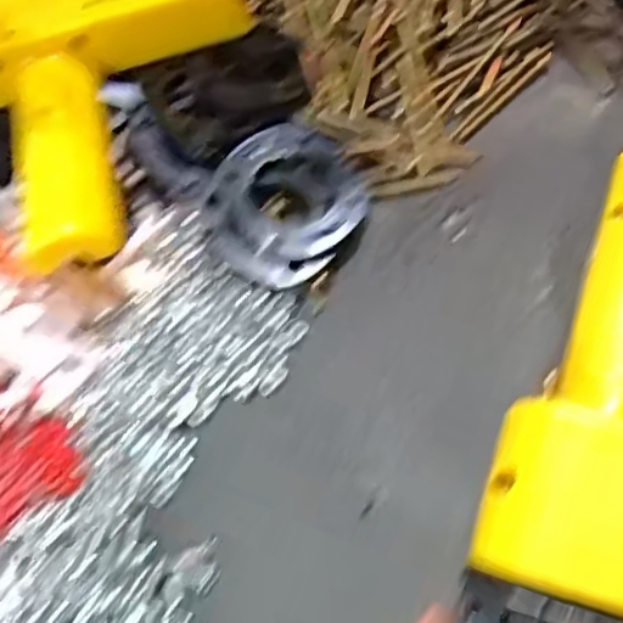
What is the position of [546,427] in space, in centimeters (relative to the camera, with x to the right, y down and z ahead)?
(6.5, 3.2, 20.1)

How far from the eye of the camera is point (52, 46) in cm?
32.8

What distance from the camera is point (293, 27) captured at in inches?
13.16

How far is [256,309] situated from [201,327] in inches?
0.84

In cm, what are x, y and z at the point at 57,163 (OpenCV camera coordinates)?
(-9.1, -5.4, 29.7)

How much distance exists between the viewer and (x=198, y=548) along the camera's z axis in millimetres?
262

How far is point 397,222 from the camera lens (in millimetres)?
302

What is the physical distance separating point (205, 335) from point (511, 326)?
11.4cm

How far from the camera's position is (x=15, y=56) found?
1.085ft

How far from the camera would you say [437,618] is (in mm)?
190

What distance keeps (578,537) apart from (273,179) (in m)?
0.185

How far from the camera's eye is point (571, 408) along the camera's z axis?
202 millimetres

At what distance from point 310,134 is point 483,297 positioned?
0.330 ft

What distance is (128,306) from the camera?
0.308m

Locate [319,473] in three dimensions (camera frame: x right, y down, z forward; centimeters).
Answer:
(0.4, 5.7, 27.1)

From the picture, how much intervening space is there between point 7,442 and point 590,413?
20.6 centimetres

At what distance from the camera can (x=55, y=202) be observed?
28.8cm

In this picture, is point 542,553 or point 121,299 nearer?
point 542,553

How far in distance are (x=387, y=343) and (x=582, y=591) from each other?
0.123m

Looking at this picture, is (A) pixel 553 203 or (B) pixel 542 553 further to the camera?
(A) pixel 553 203

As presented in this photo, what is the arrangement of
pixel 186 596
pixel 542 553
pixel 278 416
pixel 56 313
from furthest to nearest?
1. pixel 56 313
2. pixel 278 416
3. pixel 186 596
4. pixel 542 553

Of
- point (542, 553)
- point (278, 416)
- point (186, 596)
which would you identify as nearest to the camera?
point (542, 553)

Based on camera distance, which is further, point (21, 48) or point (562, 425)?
point (21, 48)
